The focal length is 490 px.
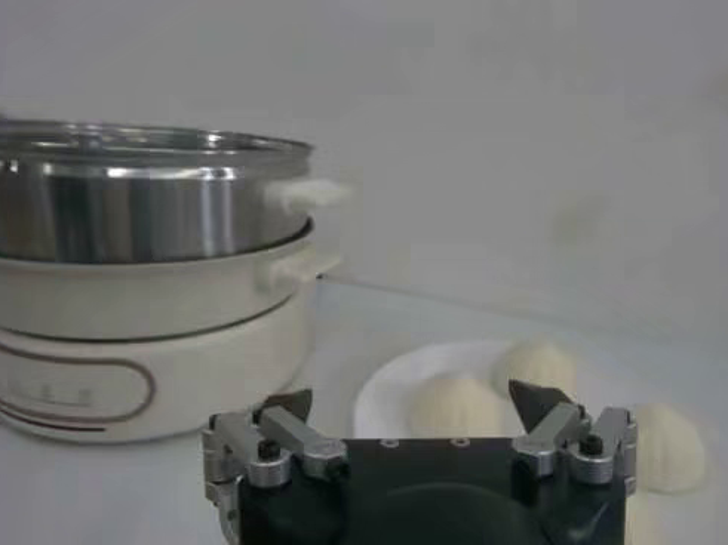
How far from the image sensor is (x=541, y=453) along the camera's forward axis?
0.144 metres

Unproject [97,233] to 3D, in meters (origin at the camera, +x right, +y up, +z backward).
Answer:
(-0.168, 0.025, -0.317)

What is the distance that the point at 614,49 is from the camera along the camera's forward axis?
55.3 centimetres

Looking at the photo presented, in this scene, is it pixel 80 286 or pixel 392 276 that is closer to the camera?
pixel 80 286

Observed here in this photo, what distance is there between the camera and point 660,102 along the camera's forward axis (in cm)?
55.0

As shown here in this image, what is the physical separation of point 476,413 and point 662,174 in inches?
15.55

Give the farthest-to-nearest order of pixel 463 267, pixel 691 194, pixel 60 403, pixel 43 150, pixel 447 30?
pixel 463 267 → pixel 447 30 → pixel 691 194 → pixel 60 403 → pixel 43 150

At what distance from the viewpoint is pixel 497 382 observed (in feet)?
1.574

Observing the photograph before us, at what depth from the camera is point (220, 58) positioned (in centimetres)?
74.5

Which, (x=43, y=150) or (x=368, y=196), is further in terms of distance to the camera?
(x=368, y=196)

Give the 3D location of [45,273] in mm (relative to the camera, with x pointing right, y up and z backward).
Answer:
(-204, -1, -322)

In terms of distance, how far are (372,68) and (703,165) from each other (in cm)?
43.3

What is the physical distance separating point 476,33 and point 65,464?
0.617 m

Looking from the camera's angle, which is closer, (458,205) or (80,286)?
(80,286)

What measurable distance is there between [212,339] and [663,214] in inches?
21.25

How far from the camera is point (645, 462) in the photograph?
35.2 centimetres

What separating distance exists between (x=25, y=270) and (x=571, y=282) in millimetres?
592

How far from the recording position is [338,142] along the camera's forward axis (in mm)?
715

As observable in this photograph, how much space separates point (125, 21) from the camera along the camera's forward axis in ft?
2.561

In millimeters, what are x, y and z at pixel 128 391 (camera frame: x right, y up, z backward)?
(-169, -86, -358)

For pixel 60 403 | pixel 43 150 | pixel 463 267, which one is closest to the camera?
pixel 43 150

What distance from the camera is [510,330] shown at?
0.631 m

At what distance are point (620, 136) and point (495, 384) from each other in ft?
1.124
